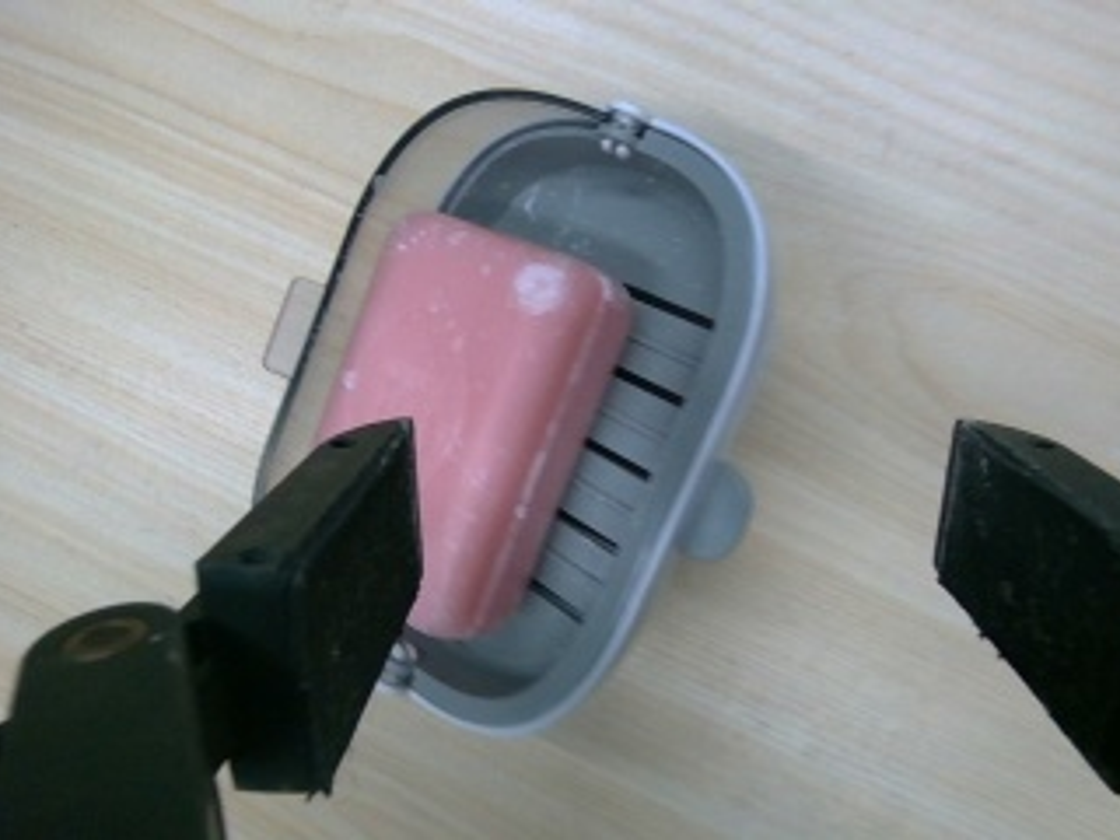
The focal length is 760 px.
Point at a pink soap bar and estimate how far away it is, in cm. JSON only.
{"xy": [495, 323], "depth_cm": 16.1}
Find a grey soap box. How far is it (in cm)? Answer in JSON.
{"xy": [586, 180], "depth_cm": 17.2}
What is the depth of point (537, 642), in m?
0.17
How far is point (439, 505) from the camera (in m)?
0.17
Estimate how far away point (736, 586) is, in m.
0.20
